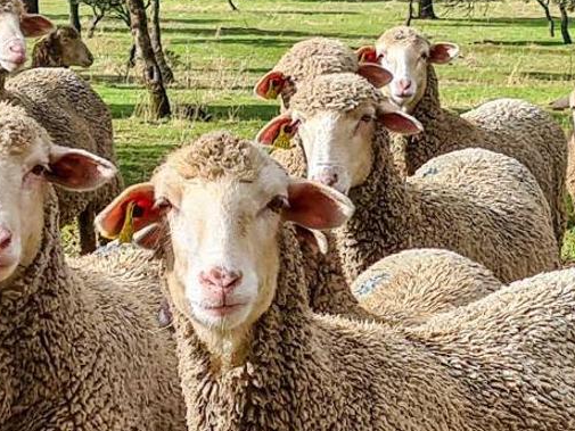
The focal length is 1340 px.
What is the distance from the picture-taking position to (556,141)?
11053 millimetres

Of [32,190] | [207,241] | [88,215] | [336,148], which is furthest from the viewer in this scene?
[88,215]

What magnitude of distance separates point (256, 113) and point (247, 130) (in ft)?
8.58

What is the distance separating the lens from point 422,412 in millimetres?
3869

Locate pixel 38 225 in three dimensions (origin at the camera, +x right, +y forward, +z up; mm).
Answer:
(-851, 4586, -34)

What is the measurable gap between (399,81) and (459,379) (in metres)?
4.90

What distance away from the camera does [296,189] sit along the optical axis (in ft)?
12.3

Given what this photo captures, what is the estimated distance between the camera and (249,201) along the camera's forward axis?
3.62 m

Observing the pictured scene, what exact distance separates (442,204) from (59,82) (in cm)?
520

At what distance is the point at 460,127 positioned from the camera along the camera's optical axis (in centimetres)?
943

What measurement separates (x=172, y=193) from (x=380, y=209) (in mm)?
3016

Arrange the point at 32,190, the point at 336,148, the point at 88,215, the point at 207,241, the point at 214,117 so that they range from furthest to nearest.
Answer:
the point at 214,117
the point at 88,215
the point at 336,148
the point at 32,190
the point at 207,241

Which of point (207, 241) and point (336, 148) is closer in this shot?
point (207, 241)

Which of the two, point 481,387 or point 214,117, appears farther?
point 214,117

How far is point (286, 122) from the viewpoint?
251 inches

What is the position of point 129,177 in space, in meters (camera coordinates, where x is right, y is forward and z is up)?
(-1.61, 13.67, 0.38)

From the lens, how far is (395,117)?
636cm

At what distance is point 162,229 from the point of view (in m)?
3.85

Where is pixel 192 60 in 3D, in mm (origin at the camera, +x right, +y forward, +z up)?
(-2020, 28581, 3311)

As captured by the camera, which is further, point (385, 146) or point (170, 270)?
point (385, 146)

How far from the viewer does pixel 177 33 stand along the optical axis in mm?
39472

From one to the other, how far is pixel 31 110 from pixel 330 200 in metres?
6.97

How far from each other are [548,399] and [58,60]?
11474 millimetres
